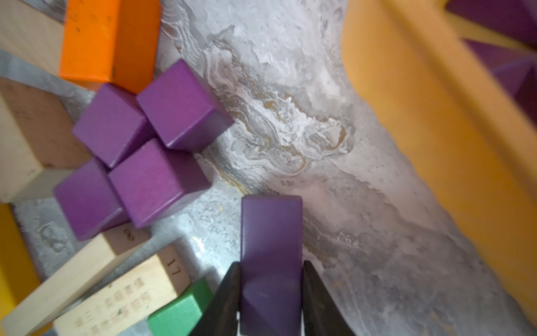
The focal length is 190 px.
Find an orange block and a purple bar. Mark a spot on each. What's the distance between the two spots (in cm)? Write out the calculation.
Orange block: at (110, 35), depth ≈ 9.2 cm
Purple bar: at (271, 226), depth ≈ 8.8 cm
Gap in the image plane ≈ 11.6 cm
Depth gap = 9.2 − 8.8 = 0.4 cm
Straight-line distance = √(gap in the image plane² + depth gap²) = √(11.6² + 0.4²) = 11.6 cm
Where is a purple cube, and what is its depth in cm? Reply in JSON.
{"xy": [159, 180], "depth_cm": 8.8}
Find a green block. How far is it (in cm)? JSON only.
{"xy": [174, 320], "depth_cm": 10.0}
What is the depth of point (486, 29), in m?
0.097
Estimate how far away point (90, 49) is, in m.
0.093
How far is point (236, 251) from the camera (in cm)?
11.2
